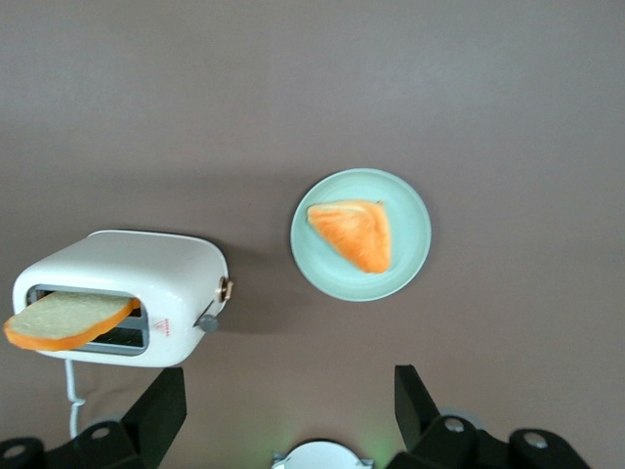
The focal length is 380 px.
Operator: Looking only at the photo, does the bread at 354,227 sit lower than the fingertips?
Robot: no
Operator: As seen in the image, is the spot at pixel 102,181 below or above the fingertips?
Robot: above
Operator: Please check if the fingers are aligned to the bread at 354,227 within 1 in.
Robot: no
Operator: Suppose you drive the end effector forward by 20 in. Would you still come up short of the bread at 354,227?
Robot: no
